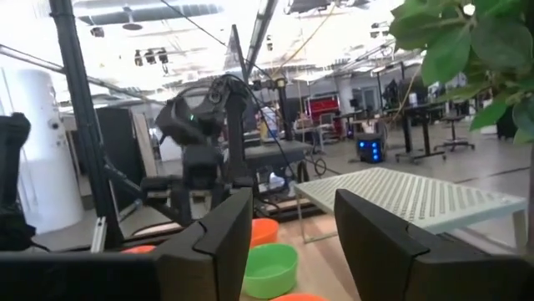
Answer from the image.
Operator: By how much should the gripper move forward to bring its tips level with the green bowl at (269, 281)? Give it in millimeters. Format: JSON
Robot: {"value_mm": 232}
